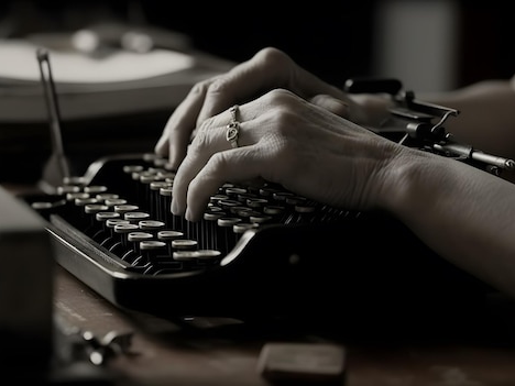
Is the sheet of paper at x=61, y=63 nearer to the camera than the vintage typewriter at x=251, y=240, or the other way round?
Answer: It looks like the vintage typewriter is nearer.
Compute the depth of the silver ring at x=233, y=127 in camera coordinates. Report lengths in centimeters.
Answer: Around 93 cm.
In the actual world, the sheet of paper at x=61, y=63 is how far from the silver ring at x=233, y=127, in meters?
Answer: They're about 0.64 m apart.
